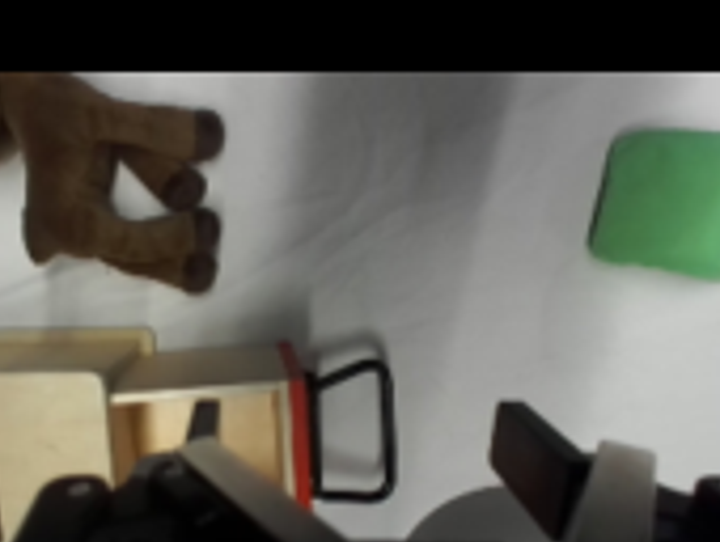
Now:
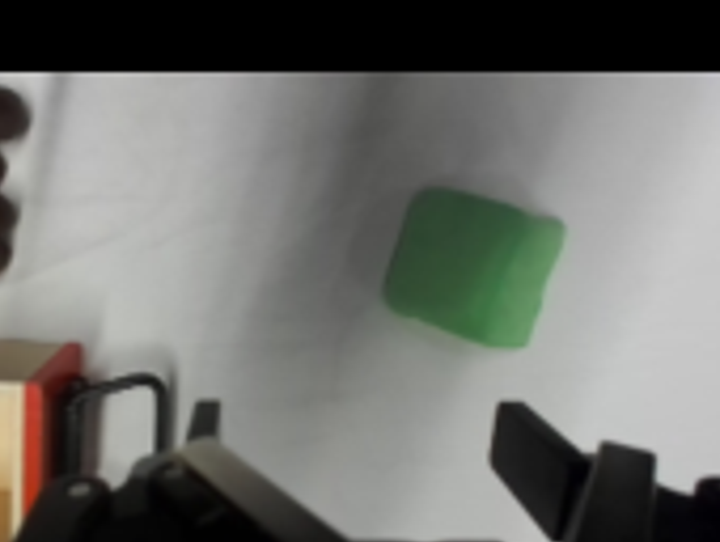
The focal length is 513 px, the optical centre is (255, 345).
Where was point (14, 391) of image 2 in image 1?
[279, 388]
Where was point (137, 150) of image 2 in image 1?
[328, 147]
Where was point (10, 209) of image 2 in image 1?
[217, 223]
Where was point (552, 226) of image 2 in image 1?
out of view
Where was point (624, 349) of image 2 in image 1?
out of view
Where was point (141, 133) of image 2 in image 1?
[331, 129]
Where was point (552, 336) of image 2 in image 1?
out of view
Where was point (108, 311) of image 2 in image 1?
[312, 306]
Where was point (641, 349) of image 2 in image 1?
out of view
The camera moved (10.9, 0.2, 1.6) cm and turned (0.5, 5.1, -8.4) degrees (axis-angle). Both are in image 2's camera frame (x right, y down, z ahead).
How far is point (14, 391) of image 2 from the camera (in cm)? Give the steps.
Same point in image 1: (279, 388)
Lens distortion: small
Without the rotation = (279, 388) rotated by (-0.5, -5.1, 8.4) degrees = (227, 392)
Shift in x = 227 - 14 = 213 px
Pixels from centre = 227 - 255 = -28 px
Depth = (focal length · move right - pixels from centre · move ahead) / shift = (513 · 10.9 - (-28) · 1.6) / 213 = (5591.7 - (-44.8)) / 213 = 5636.5 / 213 = 26.5 cm
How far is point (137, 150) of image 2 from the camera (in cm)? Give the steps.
Same point in image 1: (328, 147)
Lens distortion: small
Without the rotation = (328, 147) rotated by (-0.5, -5.1, 8.4) degrees = (309, 164)
Shift in x = 309 - 137 = 172 px
Pixels from centre = 309 - 255 = 54 px
Depth = (focal length · move right - pixels from centre · move ahead) / shift = (513 · 10.9 - 54 · 1.6) / 172 = (5591.7 - 86.4) / 172 = 5505.3 / 172 = 32.0 cm
